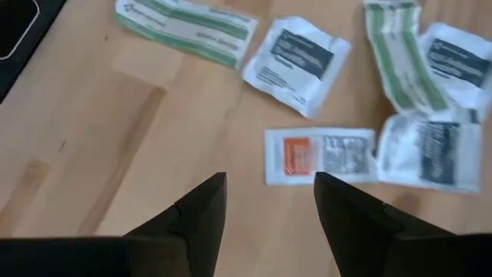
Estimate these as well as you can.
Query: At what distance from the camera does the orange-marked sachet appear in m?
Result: 0.144 m
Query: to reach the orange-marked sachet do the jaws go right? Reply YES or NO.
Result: YES
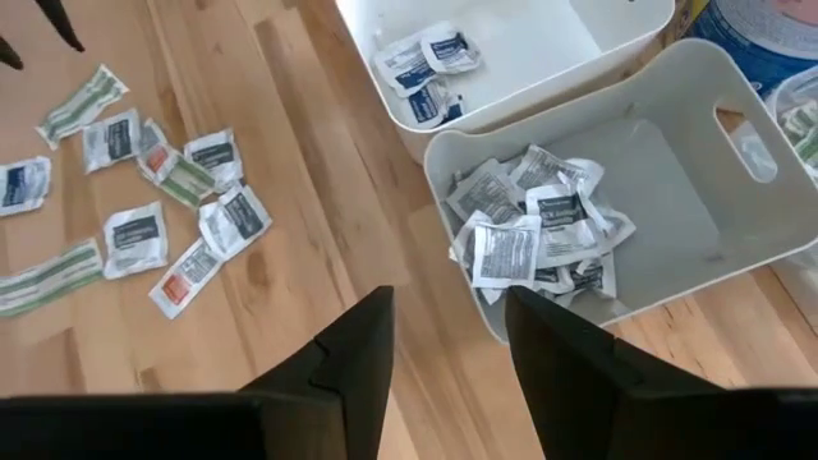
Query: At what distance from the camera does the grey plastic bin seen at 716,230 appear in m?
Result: 0.291 m
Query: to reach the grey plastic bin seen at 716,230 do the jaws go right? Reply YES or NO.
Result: YES
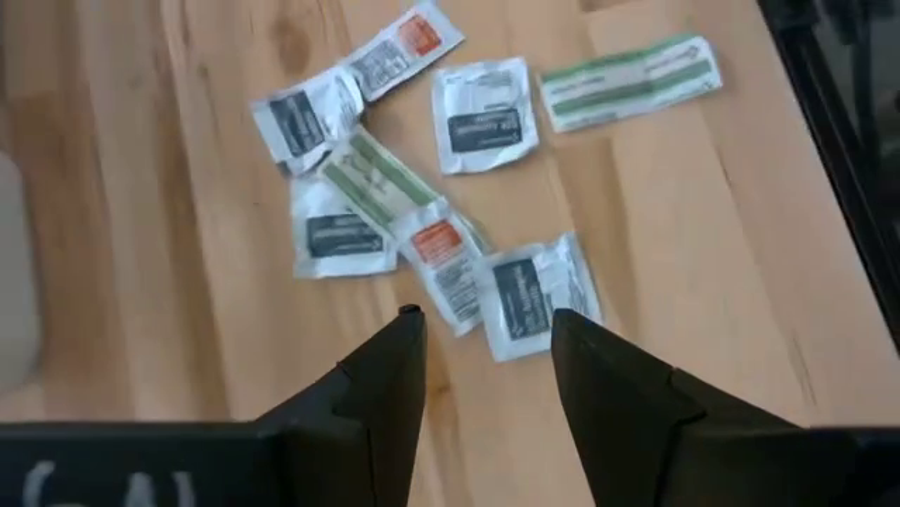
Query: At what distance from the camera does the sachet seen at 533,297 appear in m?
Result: 0.220 m
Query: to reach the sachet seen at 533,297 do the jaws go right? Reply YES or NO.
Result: YES
